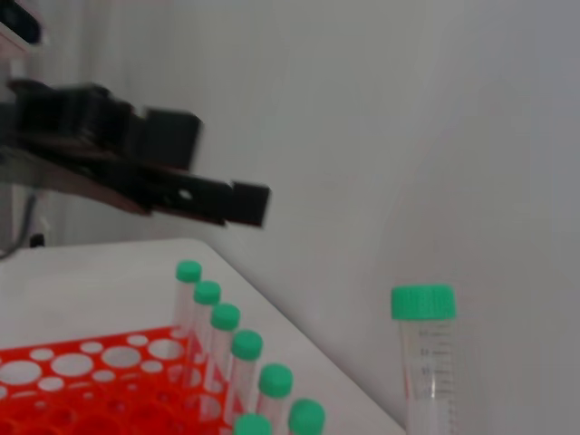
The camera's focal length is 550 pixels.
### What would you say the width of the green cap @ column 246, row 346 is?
1.8 centimeters

